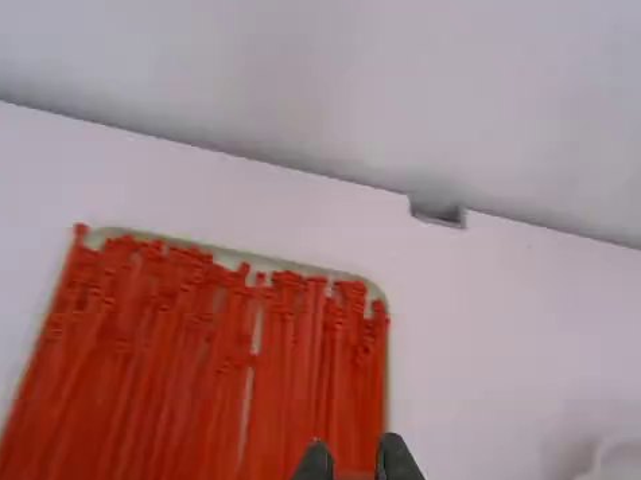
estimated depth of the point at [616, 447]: 16.4 inches
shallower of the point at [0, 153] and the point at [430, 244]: the point at [0, 153]
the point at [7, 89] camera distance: 19.9 inches
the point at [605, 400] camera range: 19.0 inches
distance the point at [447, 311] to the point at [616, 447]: 7.2 inches
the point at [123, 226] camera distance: 17.6 inches
